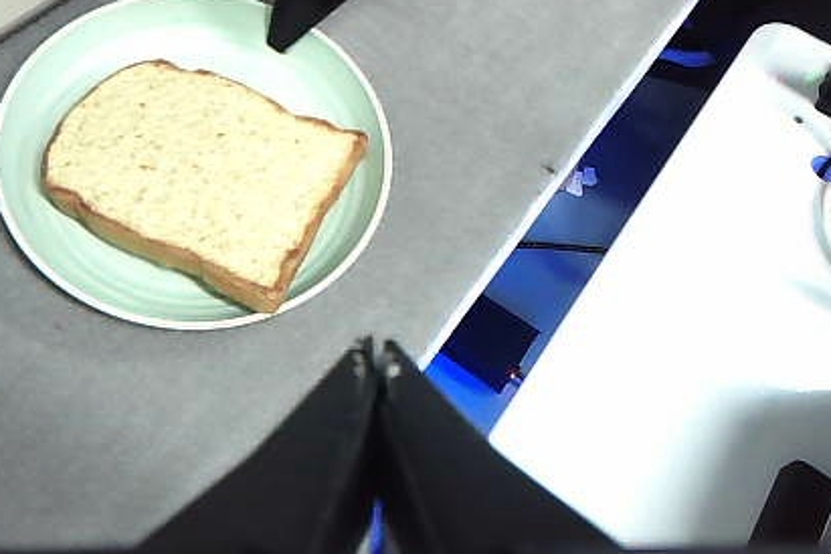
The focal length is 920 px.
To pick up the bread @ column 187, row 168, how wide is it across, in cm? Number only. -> 14.2
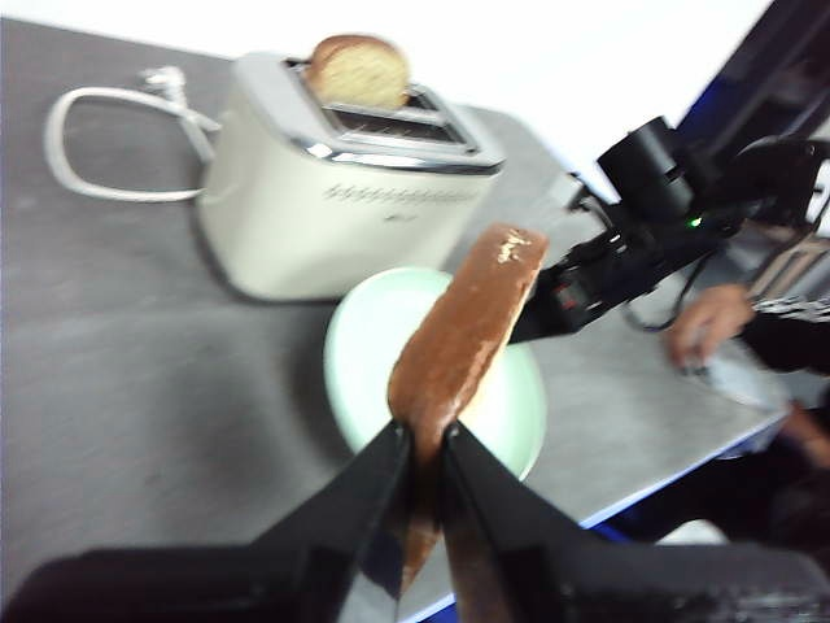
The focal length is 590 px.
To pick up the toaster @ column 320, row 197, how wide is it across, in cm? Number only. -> 24.6
